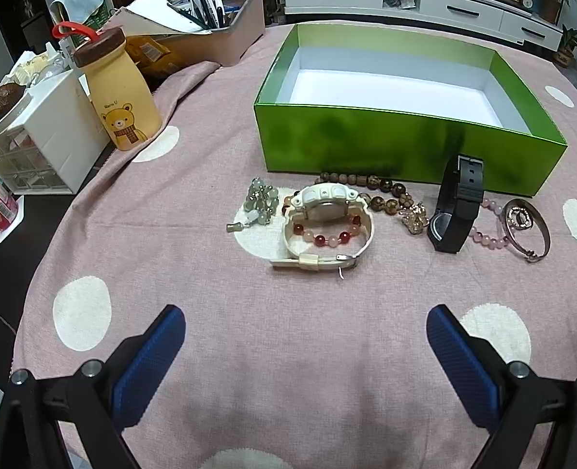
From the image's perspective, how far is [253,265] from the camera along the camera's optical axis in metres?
0.220

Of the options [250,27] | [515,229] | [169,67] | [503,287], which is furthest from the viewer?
[250,27]

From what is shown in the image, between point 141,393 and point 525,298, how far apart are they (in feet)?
0.833

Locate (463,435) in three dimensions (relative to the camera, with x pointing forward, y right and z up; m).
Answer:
(0.135, 0.111, -0.134)

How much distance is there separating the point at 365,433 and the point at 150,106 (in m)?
0.378

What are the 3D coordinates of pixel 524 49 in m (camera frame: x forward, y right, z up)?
(1.367, 1.761, 1.380)

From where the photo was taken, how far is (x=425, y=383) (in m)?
0.161

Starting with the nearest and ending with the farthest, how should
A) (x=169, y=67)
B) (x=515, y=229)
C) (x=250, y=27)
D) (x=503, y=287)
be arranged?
(x=503, y=287) → (x=515, y=229) → (x=169, y=67) → (x=250, y=27)

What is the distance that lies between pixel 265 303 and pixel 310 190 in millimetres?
84

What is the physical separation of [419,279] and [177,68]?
17.08 inches

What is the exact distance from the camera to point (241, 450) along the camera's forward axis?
0.150 meters

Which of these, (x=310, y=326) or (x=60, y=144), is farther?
(x=60, y=144)

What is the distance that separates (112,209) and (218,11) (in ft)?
1.095

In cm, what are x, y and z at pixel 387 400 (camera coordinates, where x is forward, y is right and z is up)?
(15.9, 6.0, -10.5)

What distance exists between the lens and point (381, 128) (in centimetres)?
20.5

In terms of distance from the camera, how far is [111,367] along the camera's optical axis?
0.069m

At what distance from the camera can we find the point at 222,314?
0.660ft

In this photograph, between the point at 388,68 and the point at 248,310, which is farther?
the point at 388,68

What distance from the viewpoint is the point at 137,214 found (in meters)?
0.257

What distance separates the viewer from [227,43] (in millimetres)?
372

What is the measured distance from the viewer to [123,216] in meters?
0.258

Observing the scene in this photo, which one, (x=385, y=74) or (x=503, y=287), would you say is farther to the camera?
(x=385, y=74)

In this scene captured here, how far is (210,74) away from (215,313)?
357mm
